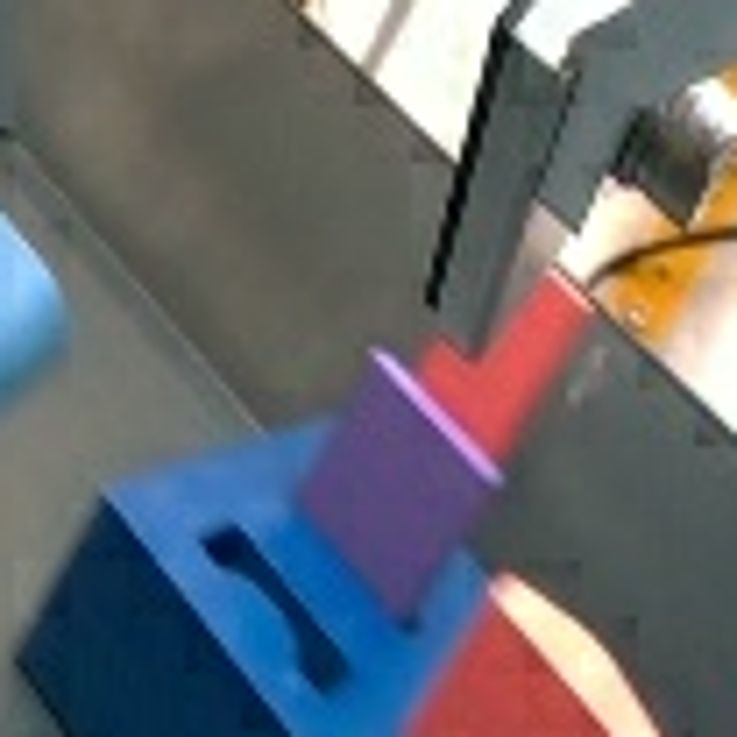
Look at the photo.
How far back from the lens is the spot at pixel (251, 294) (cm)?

I'd estimate 60.6 cm.

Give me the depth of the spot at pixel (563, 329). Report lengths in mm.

Maybe 441 mm.

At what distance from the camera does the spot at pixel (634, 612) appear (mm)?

Looks like 571 mm.

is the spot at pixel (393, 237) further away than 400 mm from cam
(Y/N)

Y

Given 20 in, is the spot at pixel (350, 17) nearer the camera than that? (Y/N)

N

